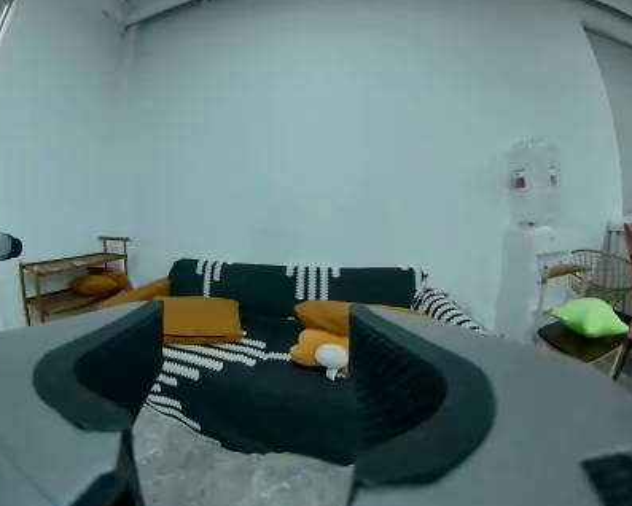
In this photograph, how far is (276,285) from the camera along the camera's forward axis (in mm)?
1385

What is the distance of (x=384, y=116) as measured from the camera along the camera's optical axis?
1.262 meters

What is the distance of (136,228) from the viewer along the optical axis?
1.466m

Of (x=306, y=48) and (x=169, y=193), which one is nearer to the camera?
(x=306, y=48)

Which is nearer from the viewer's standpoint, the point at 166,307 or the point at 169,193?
the point at 166,307

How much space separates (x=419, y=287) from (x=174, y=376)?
1.248 meters

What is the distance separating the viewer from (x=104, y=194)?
133.5cm

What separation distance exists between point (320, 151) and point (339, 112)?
268 mm

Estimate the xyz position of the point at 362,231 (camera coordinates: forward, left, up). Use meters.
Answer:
(1.386, -0.261, 0.116)

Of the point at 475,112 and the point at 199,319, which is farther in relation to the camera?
the point at 475,112

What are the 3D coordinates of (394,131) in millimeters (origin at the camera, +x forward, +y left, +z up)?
(1276, -474, 668)

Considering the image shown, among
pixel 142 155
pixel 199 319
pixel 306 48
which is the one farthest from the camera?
pixel 142 155

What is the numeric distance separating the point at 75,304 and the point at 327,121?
1.805m

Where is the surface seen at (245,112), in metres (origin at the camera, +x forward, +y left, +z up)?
(1.288, 0.415, 0.877)

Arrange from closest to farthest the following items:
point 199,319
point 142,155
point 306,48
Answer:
point 199,319, point 306,48, point 142,155

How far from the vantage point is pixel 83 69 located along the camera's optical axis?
867 millimetres

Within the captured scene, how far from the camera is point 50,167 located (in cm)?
85.9

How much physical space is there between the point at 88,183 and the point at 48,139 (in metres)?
0.434

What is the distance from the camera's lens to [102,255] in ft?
4.149

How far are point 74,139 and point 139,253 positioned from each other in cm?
97.5

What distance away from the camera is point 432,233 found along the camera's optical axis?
1368 mm

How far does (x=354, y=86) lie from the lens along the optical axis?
4.046 feet

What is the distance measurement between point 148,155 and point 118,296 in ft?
3.434
